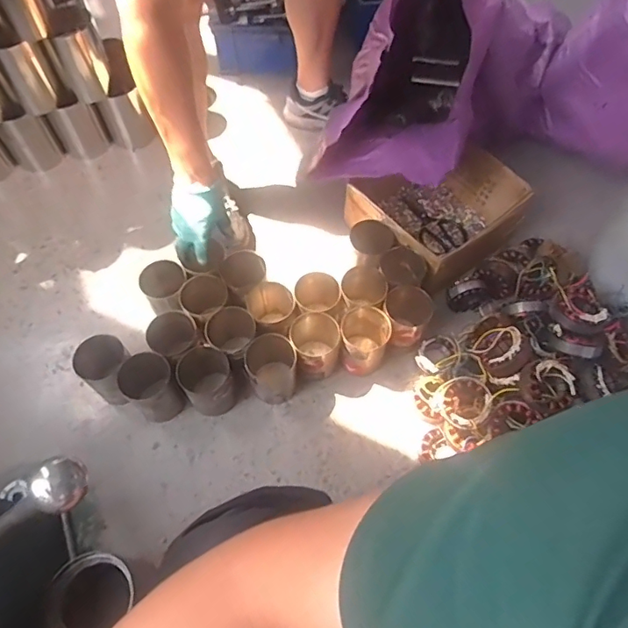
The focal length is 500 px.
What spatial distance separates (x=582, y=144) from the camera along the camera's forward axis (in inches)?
47.65

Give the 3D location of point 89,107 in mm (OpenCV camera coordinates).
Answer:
(-546, -502, 1202)

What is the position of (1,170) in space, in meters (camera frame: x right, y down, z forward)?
(-0.781, -0.358, 1.236)

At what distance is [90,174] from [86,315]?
476mm

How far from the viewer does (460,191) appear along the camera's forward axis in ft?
3.996

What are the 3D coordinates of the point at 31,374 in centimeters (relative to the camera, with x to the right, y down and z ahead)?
(-56.8, 12.1, 99.4)

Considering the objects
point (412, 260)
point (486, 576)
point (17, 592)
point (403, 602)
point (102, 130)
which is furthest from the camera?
point (102, 130)

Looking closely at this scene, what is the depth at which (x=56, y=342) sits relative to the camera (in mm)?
1035

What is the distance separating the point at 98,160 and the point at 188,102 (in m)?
0.709

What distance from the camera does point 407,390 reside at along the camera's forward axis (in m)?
0.968

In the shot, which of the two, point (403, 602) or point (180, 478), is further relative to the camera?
point (180, 478)

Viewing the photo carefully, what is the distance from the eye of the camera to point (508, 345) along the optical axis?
2.932ft

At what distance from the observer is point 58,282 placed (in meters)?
1.103

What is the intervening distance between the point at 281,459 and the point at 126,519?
0.954 ft

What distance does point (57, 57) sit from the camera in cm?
108.9

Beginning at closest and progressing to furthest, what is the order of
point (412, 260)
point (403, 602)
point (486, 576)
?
point (486, 576)
point (403, 602)
point (412, 260)

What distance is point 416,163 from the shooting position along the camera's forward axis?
1030 millimetres

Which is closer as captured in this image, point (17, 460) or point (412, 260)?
point (17, 460)

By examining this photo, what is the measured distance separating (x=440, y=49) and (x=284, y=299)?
873mm

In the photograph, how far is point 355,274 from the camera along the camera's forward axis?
101.8 centimetres

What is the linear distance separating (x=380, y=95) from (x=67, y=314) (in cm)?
95.4

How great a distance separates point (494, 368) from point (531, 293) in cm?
23.8

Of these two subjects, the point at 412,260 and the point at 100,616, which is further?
the point at 412,260
